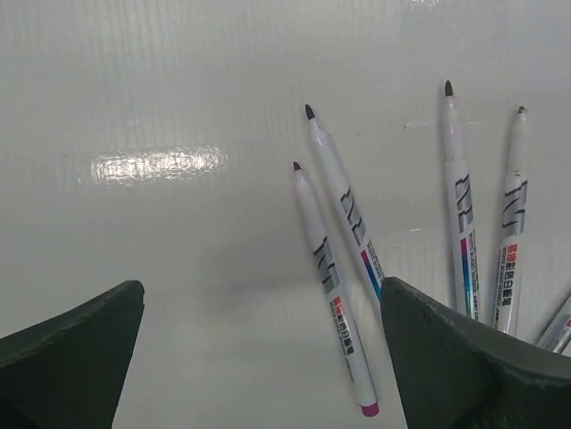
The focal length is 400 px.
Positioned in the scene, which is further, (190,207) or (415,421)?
(190,207)

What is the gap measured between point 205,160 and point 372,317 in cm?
11.2

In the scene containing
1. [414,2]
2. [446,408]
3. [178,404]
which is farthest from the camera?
[178,404]

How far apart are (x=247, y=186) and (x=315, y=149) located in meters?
0.036

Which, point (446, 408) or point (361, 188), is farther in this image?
point (361, 188)

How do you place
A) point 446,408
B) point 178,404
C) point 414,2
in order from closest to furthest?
point 446,408 < point 414,2 < point 178,404

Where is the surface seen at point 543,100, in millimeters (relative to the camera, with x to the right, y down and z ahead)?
(118, -52, 183)

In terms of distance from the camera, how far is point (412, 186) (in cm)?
18.9

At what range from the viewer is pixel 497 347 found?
80mm

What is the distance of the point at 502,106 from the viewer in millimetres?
183

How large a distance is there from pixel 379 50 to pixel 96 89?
13.2 centimetres

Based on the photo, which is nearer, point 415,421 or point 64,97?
point 415,421

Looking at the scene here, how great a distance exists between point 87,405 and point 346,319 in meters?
0.127

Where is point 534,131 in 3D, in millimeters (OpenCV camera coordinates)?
(115, -38, 185)

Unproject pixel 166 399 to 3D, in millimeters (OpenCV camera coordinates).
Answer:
(-63, 98, 208)

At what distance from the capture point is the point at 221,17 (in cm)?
18.1

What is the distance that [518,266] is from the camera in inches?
7.36

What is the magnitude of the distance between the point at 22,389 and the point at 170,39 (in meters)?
0.156

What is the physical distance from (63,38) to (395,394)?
9.31 inches

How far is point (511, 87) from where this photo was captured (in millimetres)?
182

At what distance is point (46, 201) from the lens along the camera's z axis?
194mm

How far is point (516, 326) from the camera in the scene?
0.195 metres

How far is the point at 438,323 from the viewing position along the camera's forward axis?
0.097m
